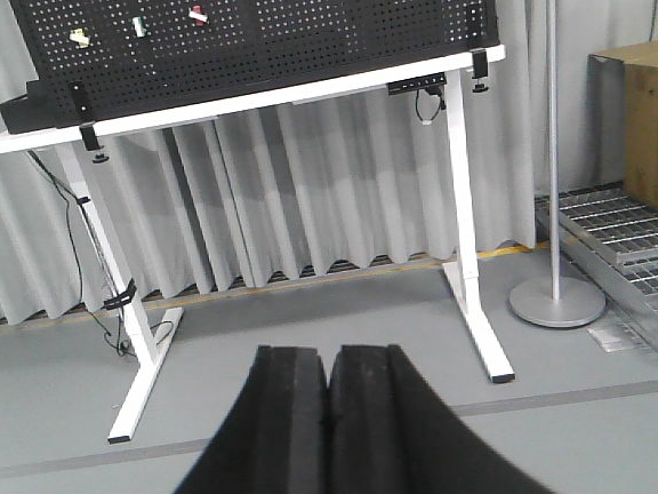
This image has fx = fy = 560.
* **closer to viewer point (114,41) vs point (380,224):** Point (114,41)
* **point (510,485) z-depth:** 0.07 metres
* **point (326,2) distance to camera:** 1.17 metres
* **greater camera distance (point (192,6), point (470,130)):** Point (470,130)
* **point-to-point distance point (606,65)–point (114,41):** 1.69 metres
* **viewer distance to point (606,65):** 2.04 metres
